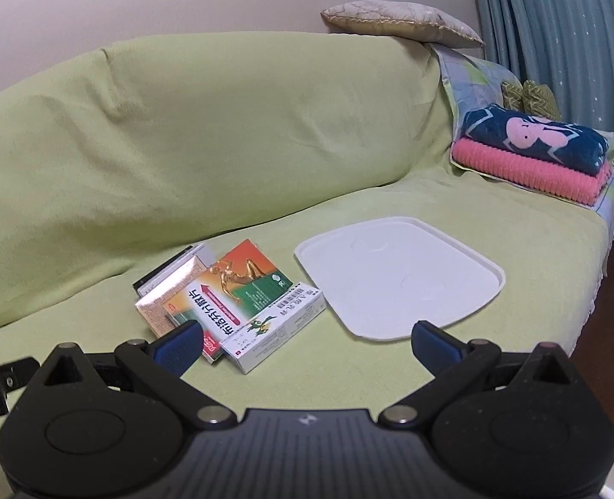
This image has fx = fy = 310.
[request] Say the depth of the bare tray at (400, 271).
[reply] 0.393 metres.
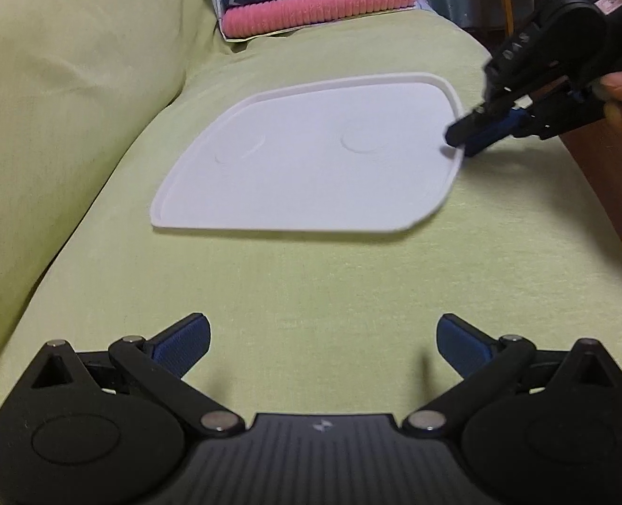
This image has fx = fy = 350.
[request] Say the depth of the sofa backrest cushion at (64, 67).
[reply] 0.425 metres.
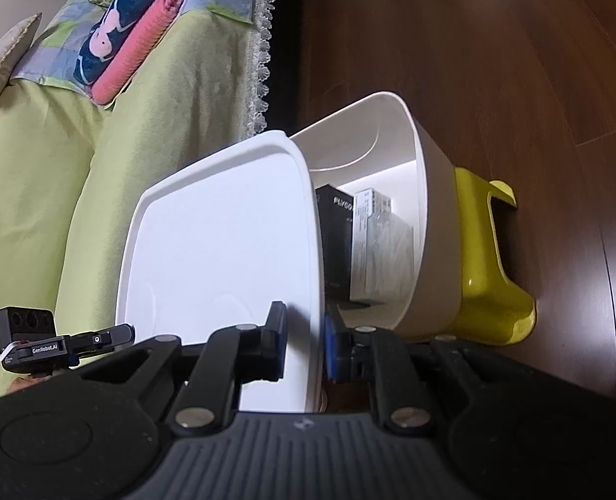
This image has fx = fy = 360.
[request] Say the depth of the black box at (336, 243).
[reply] 0.397 metres.
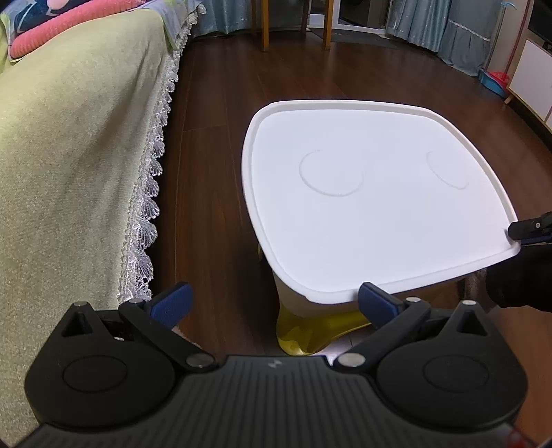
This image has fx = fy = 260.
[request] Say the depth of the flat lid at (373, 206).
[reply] 0.221 metres.
